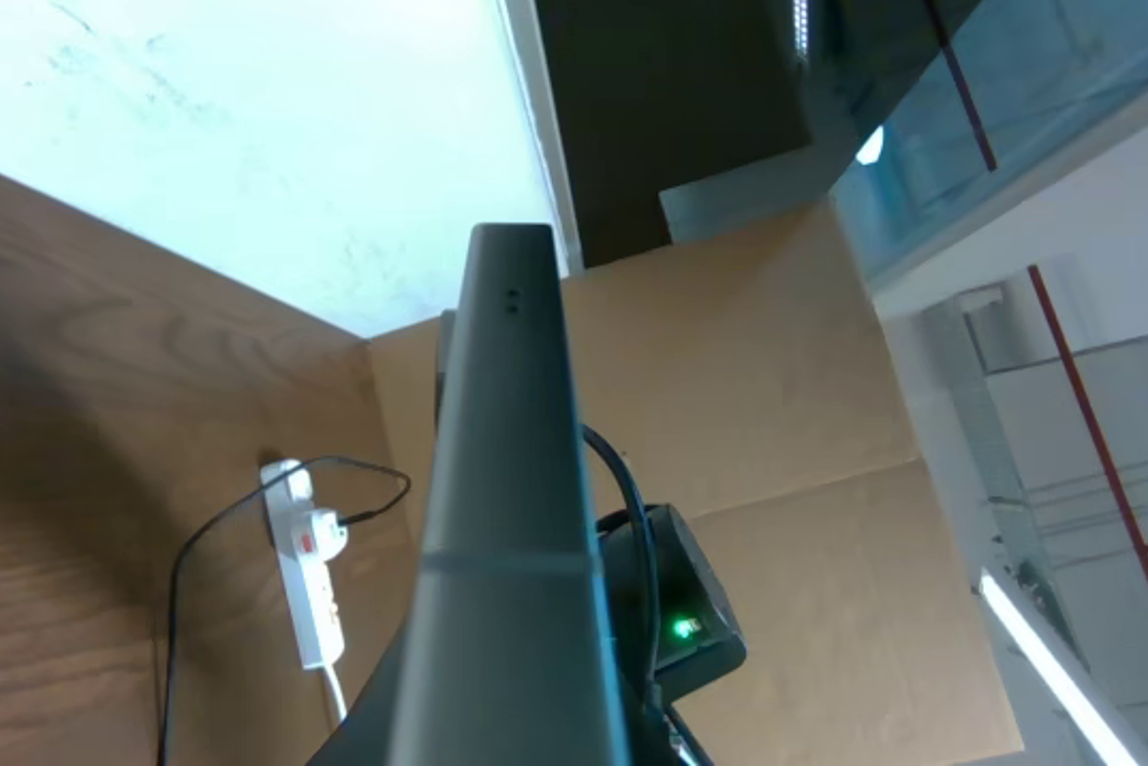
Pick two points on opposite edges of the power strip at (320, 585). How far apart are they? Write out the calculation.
Actual span ≈ 18.9 cm
Endpoints: (295, 475), (337, 656)
Span in the image = √((337 − 295)² + (656 − 475)²) = 186 px
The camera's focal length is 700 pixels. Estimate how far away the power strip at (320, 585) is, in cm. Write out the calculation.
Depth = focal length × actual span ÷ span in the image = 700 × 18.9 ÷ 186 = 71.1 cm
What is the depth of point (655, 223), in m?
1.079
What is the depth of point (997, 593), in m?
3.108
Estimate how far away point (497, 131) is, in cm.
61.2
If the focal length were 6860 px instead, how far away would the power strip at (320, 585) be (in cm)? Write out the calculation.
Depth = focal length × actual span ÷ span in the image = 6860 × 18.9 ÷ 186 = 697.1 cm
